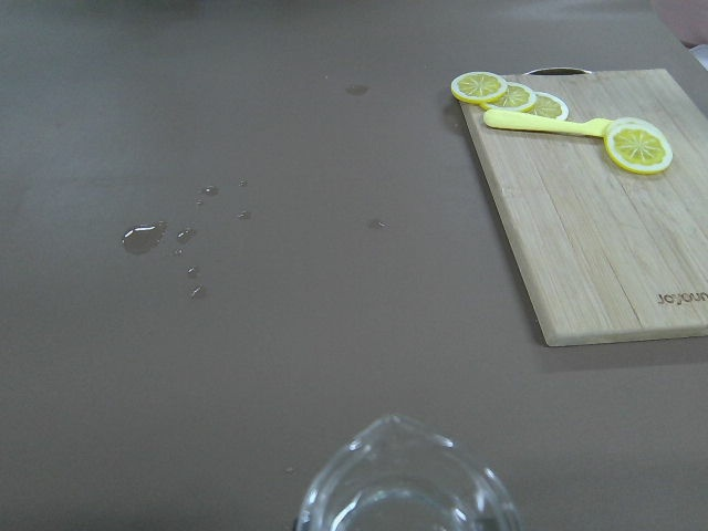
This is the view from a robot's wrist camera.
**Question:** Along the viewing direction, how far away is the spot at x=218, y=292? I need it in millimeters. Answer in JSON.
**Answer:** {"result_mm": 394}

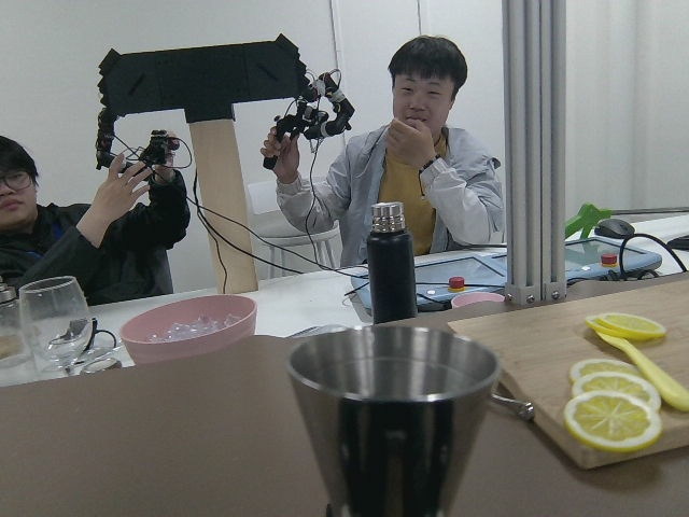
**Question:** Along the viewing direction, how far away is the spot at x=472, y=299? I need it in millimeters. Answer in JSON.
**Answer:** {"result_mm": 745}

